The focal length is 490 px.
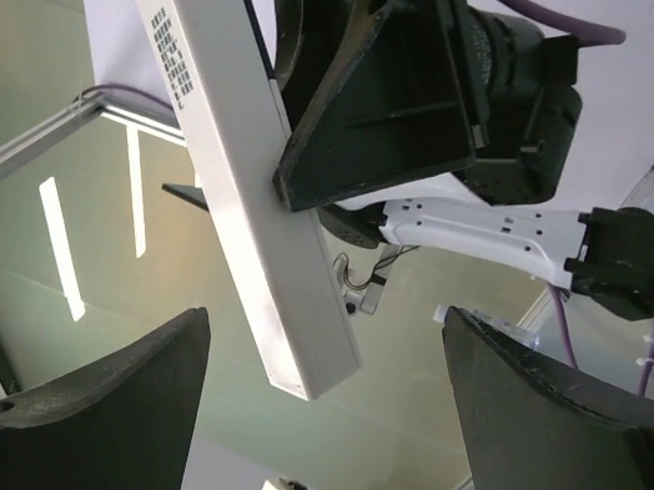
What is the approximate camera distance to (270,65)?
0.495 ft

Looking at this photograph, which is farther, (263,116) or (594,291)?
(594,291)

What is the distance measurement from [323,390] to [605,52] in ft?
2.150

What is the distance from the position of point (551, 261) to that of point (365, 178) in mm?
336

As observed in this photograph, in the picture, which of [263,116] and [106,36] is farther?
[106,36]

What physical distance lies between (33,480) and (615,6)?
0.728 metres

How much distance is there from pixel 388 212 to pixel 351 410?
40.80 inches

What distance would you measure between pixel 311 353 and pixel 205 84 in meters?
0.087

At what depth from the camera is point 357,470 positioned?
5.287ft

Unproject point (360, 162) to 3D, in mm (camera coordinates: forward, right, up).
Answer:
(164, 11, 27)

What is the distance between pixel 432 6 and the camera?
18.0 centimetres

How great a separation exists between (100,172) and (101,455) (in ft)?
3.842

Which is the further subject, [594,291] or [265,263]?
[594,291]

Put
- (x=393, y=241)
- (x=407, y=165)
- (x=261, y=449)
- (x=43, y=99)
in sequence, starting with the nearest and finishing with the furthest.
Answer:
1. (x=407, y=165)
2. (x=393, y=241)
3. (x=43, y=99)
4. (x=261, y=449)

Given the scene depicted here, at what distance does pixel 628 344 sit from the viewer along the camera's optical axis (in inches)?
23.14

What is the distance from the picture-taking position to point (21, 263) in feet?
4.917

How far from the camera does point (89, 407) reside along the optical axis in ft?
0.246

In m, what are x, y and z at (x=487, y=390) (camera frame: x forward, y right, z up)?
(0.106, 0.035, -0.032)

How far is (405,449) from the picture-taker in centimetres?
144.2

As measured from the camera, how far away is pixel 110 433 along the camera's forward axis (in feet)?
0.265

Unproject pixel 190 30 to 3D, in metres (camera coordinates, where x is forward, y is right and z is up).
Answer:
(0.135, -0.038, 0.059)

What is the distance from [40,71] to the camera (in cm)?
105.3

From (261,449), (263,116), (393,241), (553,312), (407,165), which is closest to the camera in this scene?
(263,116)
